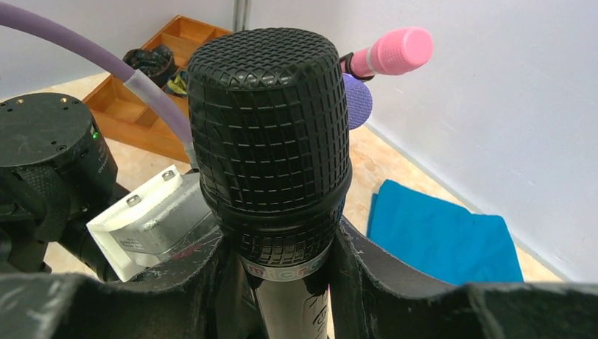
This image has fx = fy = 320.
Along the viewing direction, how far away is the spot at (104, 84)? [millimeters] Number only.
506
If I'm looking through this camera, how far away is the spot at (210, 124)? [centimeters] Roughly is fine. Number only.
7
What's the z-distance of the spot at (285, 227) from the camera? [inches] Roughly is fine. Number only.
3
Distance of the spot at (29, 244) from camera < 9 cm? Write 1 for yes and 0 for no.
0
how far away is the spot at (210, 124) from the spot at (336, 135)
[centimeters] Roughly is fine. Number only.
3
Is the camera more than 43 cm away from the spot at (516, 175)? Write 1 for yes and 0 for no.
1
